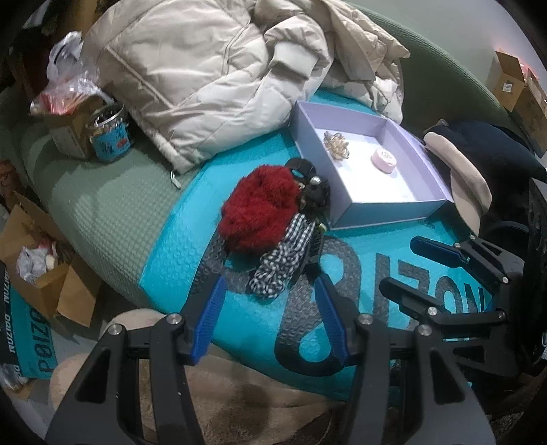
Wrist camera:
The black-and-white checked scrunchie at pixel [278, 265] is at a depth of 19.1 centimeters.
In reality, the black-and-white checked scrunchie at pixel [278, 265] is 3.0 centimeters wide.
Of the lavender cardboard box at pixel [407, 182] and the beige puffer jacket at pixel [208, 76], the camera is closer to the beige puffer jacket.
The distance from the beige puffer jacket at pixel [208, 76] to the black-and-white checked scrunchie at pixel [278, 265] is 29.4 centimeters.
